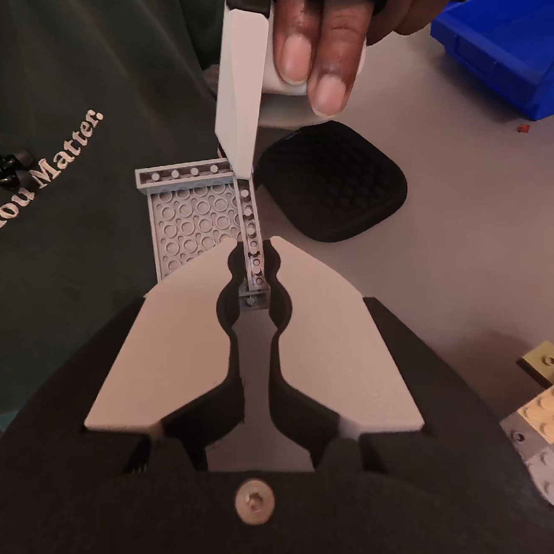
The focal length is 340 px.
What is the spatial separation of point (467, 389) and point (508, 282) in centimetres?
26.7

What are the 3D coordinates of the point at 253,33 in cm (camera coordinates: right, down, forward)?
(-0.9, -8.3, 11.2)

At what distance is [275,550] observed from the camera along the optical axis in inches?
1.83

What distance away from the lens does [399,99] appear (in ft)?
1.464

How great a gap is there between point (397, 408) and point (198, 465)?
24.5cm

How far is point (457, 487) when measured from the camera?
0.058 meters

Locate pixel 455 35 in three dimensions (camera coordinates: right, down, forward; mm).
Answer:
(211, -290, 409)

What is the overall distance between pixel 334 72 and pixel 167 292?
3.88 inches

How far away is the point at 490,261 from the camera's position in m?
0.307

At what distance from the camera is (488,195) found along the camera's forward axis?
1.120 ft

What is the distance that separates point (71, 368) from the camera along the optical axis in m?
0.072

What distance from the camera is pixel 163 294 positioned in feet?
0.309

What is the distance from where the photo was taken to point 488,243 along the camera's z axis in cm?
31.6

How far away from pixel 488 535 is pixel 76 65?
342 mm

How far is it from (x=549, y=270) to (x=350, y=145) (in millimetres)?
224

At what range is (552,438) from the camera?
0.517ft

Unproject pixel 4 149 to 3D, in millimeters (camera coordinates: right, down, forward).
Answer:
(-195, -91, 225)
